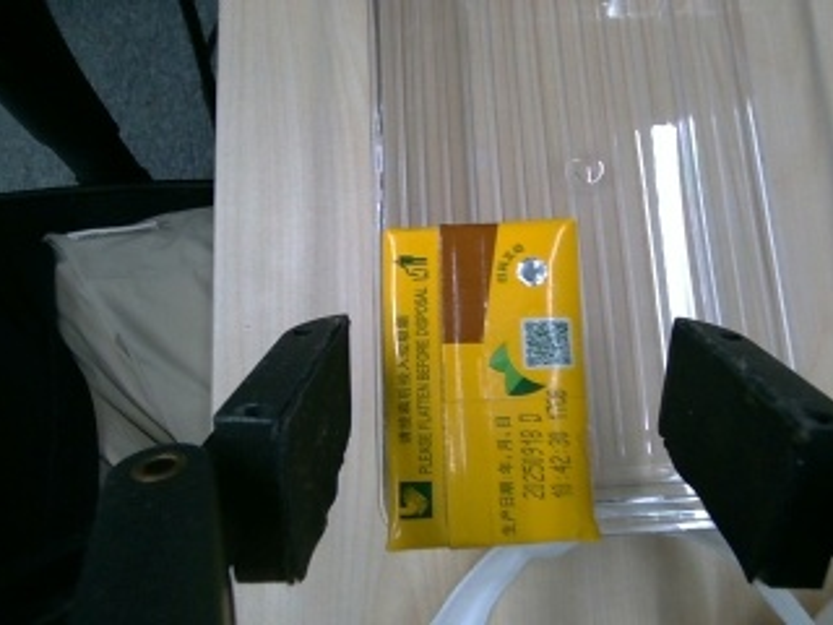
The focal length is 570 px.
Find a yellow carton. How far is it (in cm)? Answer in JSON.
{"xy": [485, 404], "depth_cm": 10.8}
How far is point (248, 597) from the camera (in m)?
0.206
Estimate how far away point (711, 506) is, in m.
0.086
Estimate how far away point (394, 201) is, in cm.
23.6
